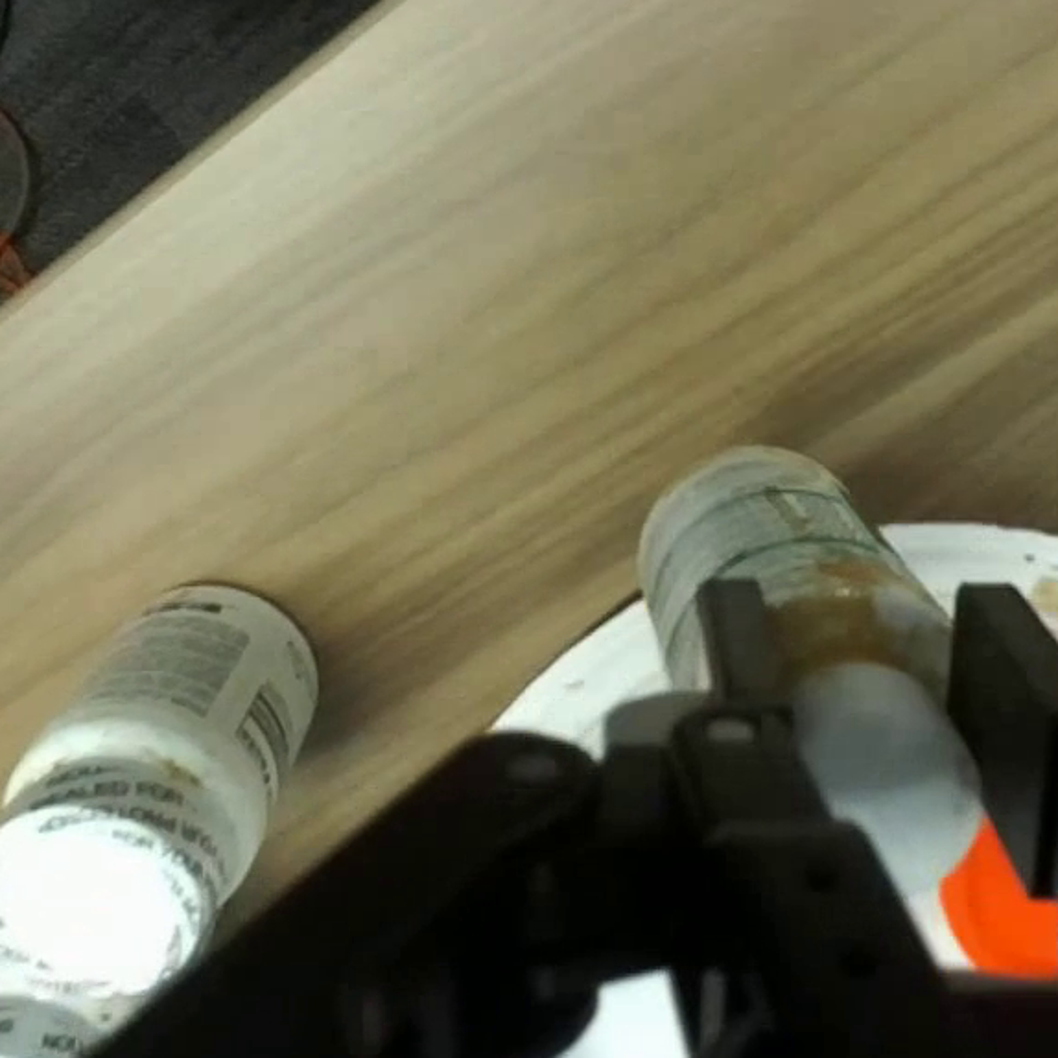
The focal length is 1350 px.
<question>I'm wondering whether the bottle located at 142,786 is less wide than 7cm.</question>
<answer>yes</answer>
<question>How long is the bottle located at 142,786 please?</question>
<answer>~8.6cm</answer>
